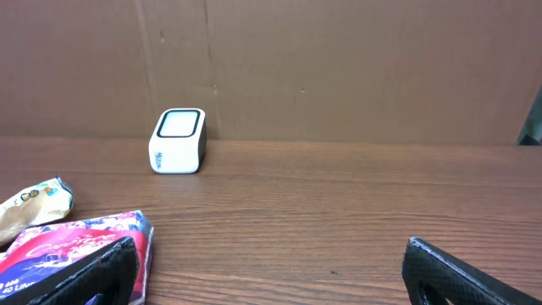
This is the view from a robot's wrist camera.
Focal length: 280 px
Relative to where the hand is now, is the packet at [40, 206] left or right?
left
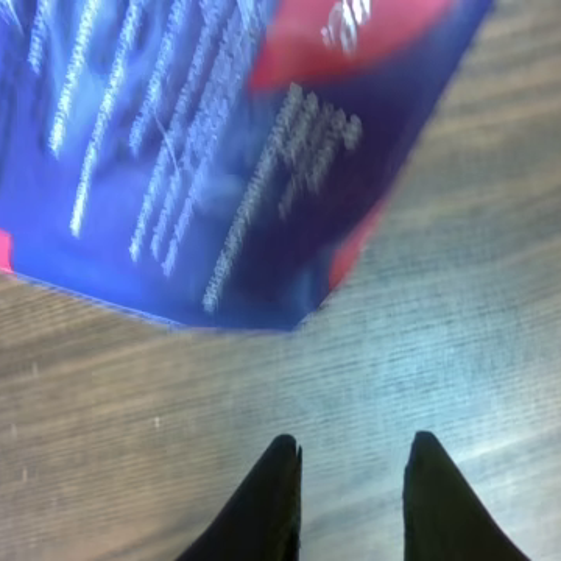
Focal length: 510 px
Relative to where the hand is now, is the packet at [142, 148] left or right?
left
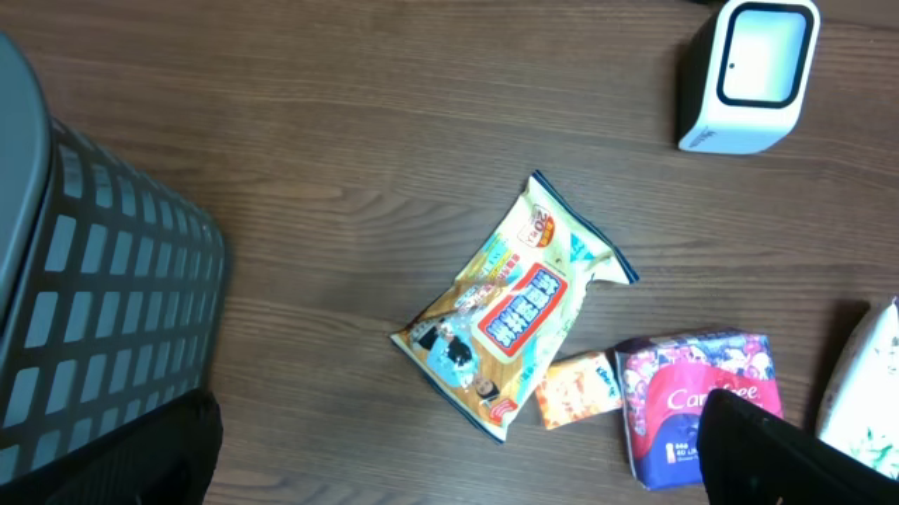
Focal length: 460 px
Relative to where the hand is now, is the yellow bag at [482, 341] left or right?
right
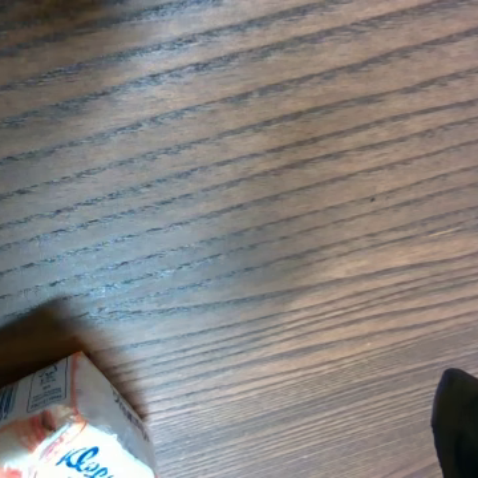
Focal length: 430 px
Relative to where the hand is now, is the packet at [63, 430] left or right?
left
